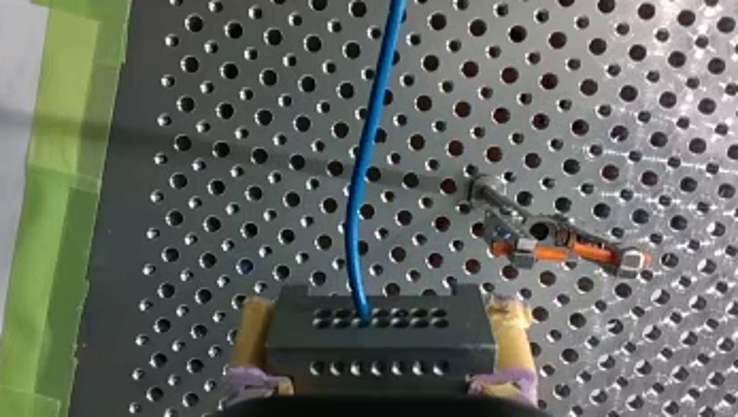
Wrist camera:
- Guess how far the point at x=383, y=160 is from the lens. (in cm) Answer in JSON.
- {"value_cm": 33.2}
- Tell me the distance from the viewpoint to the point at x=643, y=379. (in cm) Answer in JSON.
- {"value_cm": 34.4}
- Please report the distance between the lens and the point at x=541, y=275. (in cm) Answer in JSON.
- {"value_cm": 35.0}
